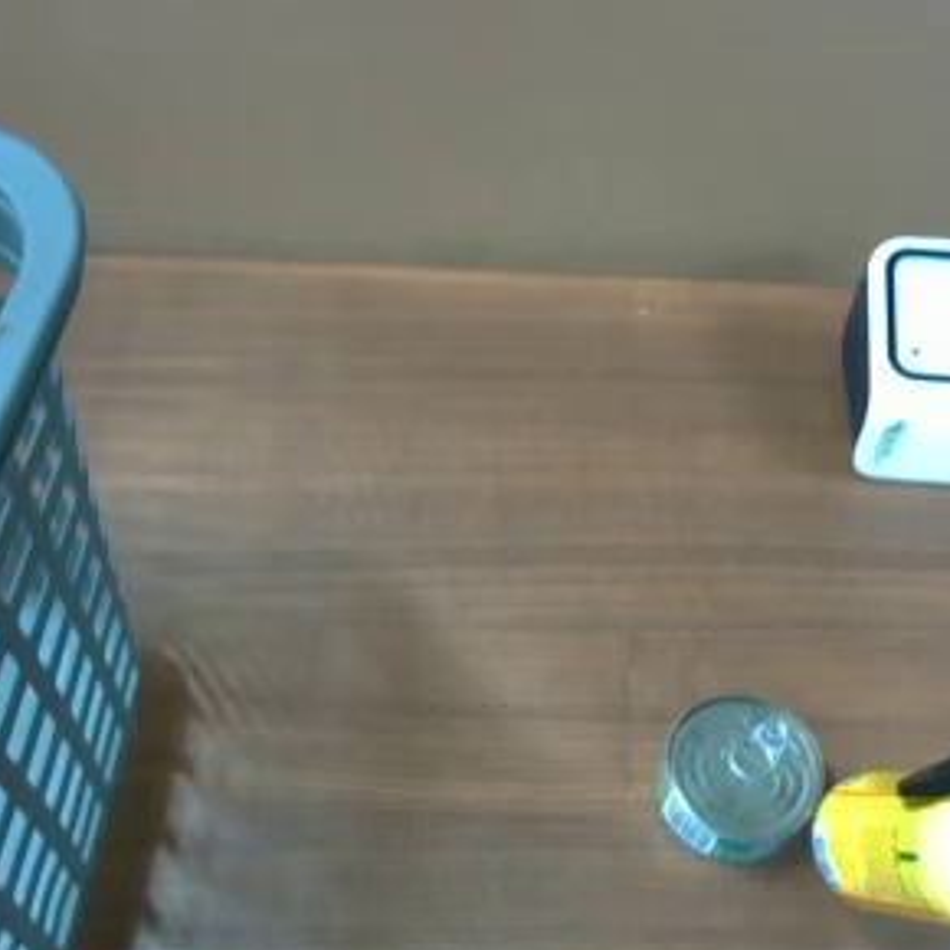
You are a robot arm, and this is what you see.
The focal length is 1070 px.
[request] What's the depth of the can at (x=745, y=774) in this frame (meters)?
[reply] 0.500 m.
[request] To pick up the can at (x=745, y=774), how wide is it across (meters)?
[reply] 0.075 m.
